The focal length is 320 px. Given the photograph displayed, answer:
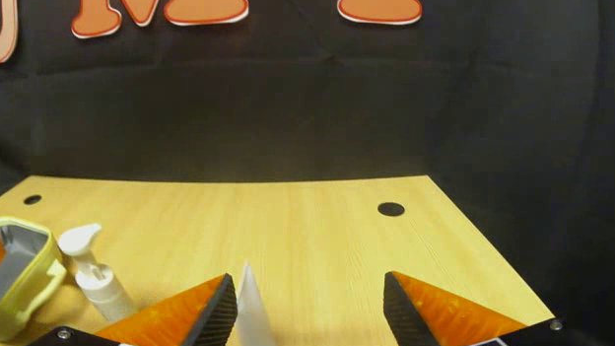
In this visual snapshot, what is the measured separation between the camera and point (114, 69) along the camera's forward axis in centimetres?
50.8

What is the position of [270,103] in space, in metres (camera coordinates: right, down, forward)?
(-0.070, -0.147, 0.586)

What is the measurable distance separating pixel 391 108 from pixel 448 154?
202 millimetres

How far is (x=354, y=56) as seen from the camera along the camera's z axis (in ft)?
1.767

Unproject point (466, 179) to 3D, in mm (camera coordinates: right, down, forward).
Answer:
(400, 28, 730)

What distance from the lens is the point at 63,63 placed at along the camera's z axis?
0.479 m

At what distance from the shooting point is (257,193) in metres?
0.659

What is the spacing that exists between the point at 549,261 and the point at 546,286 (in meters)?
0.085

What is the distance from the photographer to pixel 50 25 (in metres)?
0.421

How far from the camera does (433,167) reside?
0.706 meters

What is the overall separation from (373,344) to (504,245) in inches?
21.85

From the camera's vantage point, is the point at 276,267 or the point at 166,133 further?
the point at 166,133

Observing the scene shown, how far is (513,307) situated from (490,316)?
13.65 inches

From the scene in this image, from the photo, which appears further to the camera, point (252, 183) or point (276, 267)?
point (252, 183)

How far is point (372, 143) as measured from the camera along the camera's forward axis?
656 mm

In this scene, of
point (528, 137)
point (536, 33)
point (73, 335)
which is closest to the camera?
point (73, 335)

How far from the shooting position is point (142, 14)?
44.7 centimetres

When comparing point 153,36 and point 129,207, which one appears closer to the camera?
point 153,36

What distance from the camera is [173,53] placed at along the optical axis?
0.505 metres

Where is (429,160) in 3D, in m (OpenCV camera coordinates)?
(0.280, -0.029, 0.694)

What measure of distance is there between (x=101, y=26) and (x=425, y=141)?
72.4 centimetres

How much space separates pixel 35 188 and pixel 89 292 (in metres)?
0.654

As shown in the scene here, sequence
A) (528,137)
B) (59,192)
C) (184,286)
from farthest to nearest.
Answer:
(59,192), (528,137), (184,286)
